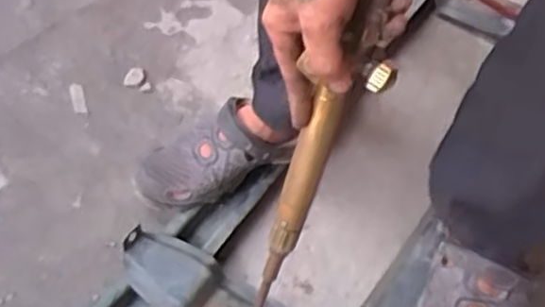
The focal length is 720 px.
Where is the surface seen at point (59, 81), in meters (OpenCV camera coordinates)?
(-0.309, -0.104, 1.023)

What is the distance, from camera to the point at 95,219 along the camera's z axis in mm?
914

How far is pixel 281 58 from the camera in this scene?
52.1 centimetres

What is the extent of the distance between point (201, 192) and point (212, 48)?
0.964 ft

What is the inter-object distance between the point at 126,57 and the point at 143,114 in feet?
0.35

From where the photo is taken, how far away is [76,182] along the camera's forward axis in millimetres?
939

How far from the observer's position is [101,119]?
39.41 inches

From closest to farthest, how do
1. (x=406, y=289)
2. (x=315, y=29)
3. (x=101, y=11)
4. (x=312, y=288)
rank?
(x=315, y=29) → (x=406, y=289) → (x=312, y=288) → (x=101, y=11)

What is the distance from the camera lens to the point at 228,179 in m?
0.90

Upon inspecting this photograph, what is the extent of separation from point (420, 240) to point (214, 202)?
0.820 feet

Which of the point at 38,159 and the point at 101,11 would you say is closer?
the point at 38,159

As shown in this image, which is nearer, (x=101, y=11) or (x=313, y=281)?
(x=313, y=281)

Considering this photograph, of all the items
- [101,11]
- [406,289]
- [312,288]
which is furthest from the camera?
[101,11]

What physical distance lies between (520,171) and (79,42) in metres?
0.68

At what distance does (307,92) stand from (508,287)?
0.35 meters

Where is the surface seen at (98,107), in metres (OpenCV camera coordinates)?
(-0.247, -0.066, 1.011)

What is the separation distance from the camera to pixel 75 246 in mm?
889

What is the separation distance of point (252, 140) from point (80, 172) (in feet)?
0.80

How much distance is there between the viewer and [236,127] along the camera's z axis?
89.6 cm

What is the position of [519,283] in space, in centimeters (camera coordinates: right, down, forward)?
(24.2, 12.8, 74.3)

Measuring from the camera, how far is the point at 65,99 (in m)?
1.01

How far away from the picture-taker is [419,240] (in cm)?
86.6

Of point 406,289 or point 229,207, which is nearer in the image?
point 406,289
